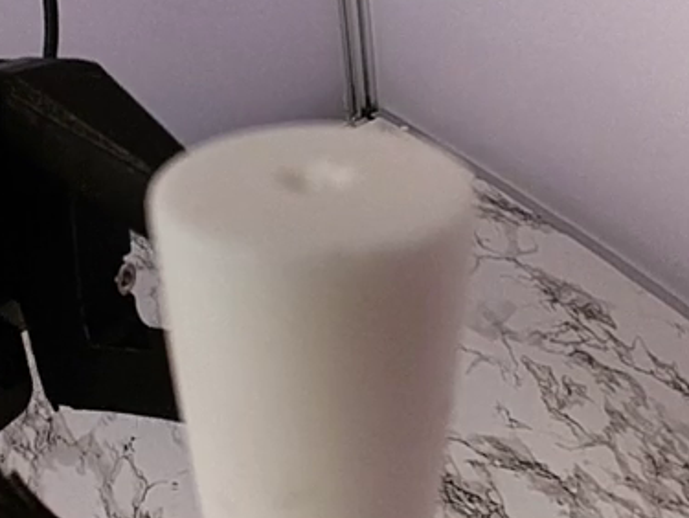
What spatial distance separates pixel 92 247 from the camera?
0.112 meters

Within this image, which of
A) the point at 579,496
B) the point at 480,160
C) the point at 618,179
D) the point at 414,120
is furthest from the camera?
the point at 414,120

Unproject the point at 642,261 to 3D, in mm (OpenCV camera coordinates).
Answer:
(318, 2, 629)

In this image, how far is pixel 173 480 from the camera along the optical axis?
0.487m

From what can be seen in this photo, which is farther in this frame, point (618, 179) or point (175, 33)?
point (175, 33)

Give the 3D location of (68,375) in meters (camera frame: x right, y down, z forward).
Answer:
(-0.056, 0.024, 0.120)

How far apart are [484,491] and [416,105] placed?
1.749ft

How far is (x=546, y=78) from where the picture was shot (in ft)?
2.072

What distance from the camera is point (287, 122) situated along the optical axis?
2.821 ft

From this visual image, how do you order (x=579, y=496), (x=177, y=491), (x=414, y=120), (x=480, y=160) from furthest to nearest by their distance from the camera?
1. (x=414, y=120)
2. (x=480, y=160)
3. (x=177, y=491)
4. (x=579, y=496)

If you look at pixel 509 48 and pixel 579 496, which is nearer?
pixel 579 496

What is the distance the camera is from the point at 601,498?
444 millimetres

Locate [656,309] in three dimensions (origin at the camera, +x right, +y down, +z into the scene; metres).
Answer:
(0.308, 0.048, 0.573)

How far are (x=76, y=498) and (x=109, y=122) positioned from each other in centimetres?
47.7

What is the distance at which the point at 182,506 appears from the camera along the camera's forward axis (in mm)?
469

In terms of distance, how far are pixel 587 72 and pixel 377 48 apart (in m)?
0.340

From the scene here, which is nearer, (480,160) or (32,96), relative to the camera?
(32,96)

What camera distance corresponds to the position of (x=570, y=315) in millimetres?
579

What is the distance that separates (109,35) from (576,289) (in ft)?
1.835

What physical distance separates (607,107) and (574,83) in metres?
0.044

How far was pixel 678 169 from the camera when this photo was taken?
545 mm

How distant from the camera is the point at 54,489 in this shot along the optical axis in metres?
0.482
